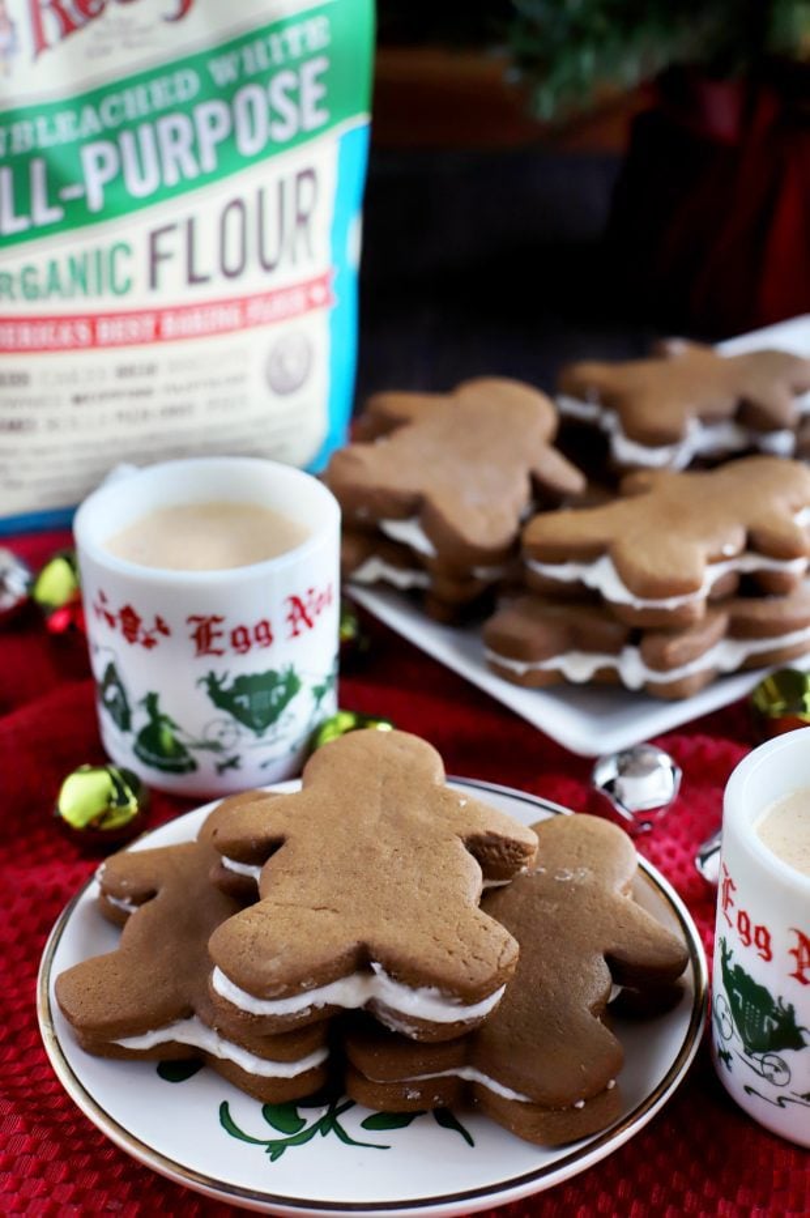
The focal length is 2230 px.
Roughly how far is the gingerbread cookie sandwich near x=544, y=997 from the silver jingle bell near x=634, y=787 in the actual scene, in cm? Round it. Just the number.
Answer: 11
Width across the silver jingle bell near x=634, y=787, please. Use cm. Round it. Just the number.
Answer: 2
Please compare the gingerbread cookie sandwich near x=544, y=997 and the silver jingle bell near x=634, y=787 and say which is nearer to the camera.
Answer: gingerbread cookie sandwich
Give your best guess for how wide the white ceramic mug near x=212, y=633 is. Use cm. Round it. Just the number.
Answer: 7
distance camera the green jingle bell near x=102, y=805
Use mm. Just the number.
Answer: 613
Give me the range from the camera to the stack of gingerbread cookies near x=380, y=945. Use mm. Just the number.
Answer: 497
